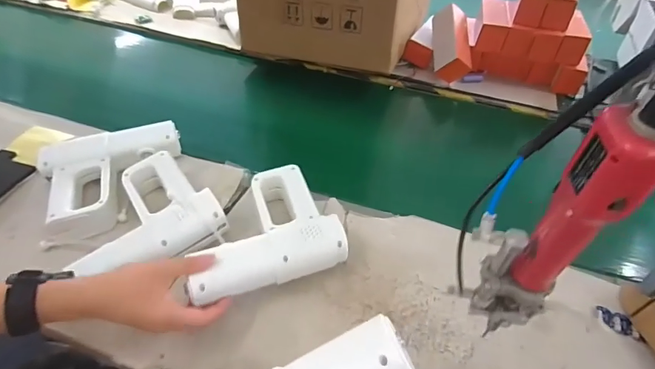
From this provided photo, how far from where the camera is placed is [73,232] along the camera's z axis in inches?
23.94

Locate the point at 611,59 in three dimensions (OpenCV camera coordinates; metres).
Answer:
(0.727, -0.319, 1.036)

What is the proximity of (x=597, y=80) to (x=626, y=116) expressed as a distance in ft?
3.40

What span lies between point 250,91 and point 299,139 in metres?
0.19

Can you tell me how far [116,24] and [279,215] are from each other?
0.89m

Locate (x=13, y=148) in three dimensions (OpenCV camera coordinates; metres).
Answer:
(-0.566, -0.065, 0.729)

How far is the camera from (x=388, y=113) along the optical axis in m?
1.04

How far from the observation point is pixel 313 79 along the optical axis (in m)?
1.05

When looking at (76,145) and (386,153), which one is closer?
(76,145)

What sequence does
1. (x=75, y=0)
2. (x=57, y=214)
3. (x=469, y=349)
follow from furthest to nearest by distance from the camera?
(x=75, y=0) → (x=57, y=214) → (x=469, y=349)

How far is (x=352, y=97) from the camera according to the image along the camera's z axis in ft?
3.45

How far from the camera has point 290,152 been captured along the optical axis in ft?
3.77

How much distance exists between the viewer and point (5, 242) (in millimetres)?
619

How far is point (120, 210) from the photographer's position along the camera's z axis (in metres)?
0.64

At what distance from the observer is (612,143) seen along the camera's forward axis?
0.21 m

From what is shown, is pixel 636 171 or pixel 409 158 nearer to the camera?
pixel 636 171

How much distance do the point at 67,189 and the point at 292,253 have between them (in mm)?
376

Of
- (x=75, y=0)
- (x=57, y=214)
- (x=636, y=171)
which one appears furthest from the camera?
(x=75, y=0)

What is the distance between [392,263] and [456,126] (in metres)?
0.52

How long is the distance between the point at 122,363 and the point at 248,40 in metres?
0.71

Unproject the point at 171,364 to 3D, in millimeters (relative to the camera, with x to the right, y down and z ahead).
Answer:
(-187, 215, 484)

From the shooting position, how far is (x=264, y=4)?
0.88 metres

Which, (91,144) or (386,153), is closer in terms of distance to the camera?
(91,144)
